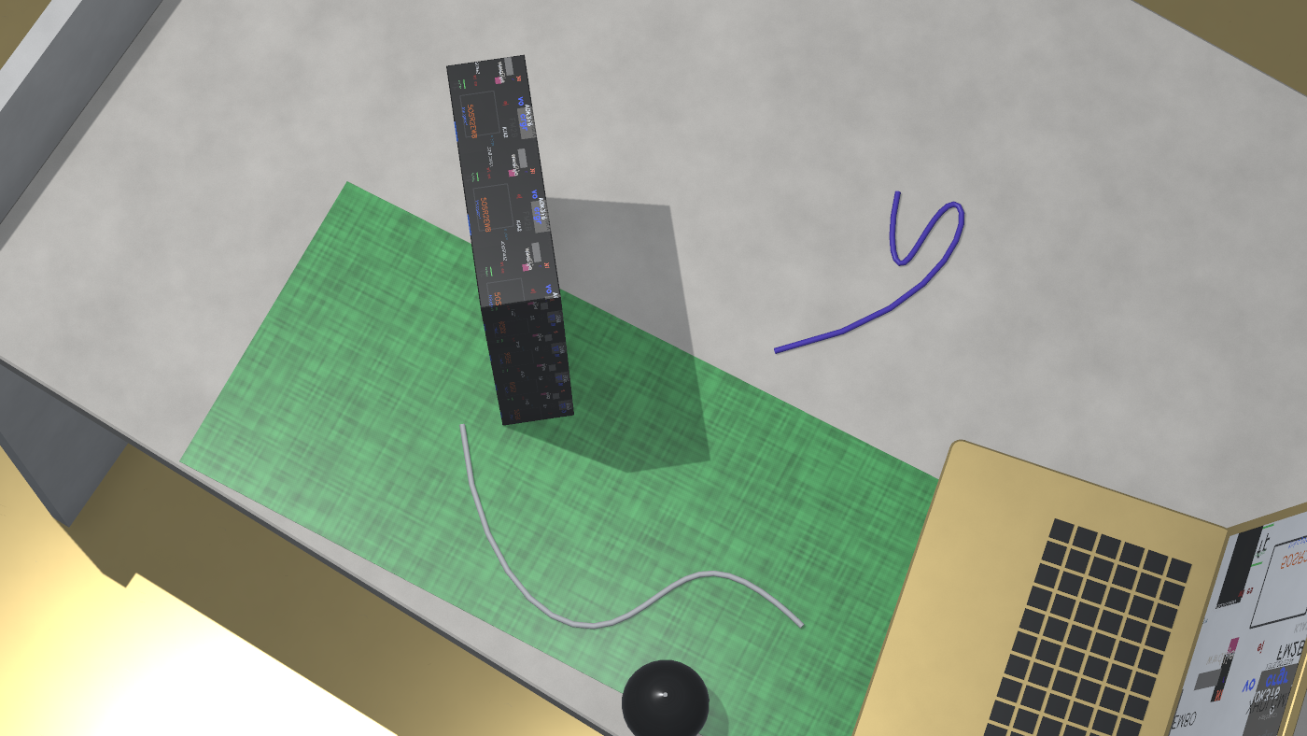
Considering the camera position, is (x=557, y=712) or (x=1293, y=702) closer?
(x=1293, y=702)

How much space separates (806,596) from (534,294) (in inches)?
15.03

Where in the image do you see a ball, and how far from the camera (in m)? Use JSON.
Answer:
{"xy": [665, 700], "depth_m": 2.384}

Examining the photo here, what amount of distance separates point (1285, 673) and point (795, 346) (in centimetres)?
48.9

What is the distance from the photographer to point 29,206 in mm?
2581

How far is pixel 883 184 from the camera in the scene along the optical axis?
258.0 cm

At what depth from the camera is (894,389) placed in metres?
2.527

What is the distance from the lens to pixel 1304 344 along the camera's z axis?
253.5 centimetres

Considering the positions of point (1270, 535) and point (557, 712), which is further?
point (557, 712)

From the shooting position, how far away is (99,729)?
10.135 feet

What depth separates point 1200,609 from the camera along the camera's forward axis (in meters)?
2.459

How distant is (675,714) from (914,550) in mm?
242

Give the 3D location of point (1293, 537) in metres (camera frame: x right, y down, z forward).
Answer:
(0.471, 0.125, 2.351)

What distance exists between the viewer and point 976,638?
2453mm

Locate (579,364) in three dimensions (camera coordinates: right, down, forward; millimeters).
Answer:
(-59, -3, 2535)

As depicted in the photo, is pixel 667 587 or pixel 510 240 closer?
pixel 510 240

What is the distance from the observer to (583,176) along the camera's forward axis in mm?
2584

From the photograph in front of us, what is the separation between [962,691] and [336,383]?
549 mm
